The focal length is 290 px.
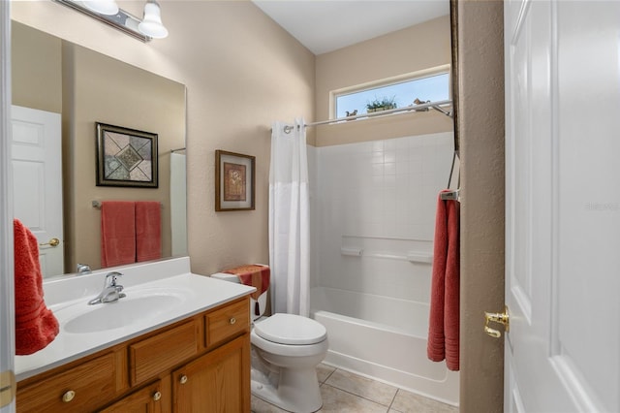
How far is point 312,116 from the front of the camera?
10.3ft

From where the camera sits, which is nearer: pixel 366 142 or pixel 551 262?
pixel 551 262

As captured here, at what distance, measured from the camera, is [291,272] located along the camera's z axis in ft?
7.48

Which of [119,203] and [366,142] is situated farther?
[366,142]

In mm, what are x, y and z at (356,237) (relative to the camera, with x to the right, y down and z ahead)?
(467, 310, 2924)

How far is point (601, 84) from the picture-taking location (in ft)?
1.00

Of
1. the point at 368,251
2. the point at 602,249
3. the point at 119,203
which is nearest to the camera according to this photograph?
the point at 602,249

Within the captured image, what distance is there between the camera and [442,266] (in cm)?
123

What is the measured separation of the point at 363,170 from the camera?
2.88m

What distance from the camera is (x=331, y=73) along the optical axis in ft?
10.0

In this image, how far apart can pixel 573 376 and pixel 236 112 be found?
217 cm

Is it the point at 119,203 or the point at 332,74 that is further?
the point at 332,74

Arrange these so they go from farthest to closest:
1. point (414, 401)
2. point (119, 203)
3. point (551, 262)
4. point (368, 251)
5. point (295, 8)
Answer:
point (368, 251) > point (295, 8) > point (414, 401) > point (119, 203) > point (551, 262)

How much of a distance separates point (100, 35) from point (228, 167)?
3.13 ft

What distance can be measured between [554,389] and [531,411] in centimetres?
17

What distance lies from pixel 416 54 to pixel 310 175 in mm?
1489

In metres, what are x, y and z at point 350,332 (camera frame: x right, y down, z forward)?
(0.30, 0.93, 2.13)

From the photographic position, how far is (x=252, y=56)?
2283 millimetres

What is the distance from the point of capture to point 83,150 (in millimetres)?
1318

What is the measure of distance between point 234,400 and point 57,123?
1473mm

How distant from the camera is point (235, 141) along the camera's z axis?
2127mm

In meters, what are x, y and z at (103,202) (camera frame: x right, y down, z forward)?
(-1.00, -0.02, 1.39)

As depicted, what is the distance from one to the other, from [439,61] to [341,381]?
270 cm
